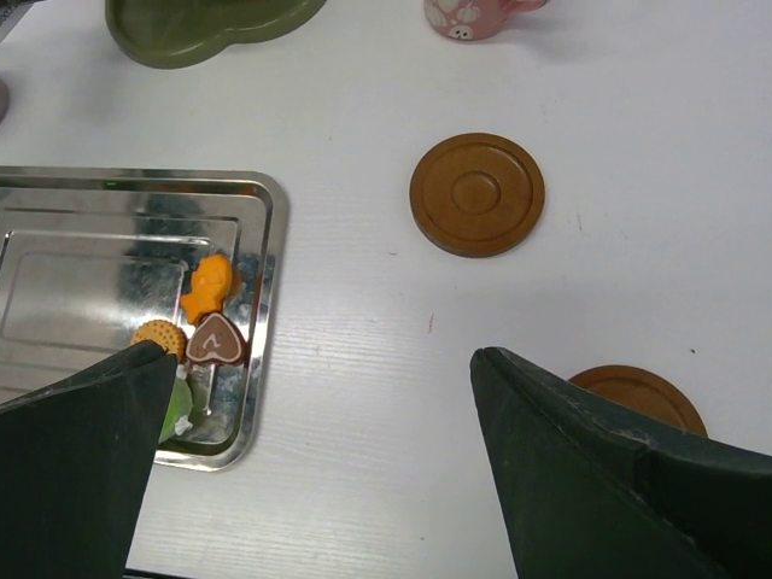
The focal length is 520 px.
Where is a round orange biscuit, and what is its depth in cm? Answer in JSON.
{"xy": [168, 331], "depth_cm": 44.4}
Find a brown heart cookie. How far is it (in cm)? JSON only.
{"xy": [217, 343], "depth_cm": 43.5}
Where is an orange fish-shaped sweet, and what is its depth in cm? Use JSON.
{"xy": [214, 274], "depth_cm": 44.2}
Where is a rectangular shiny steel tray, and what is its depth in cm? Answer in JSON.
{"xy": [75, 246], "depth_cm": 49.3}
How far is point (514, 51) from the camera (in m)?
0.471
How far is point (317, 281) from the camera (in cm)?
44.5
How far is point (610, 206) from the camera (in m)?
0.420
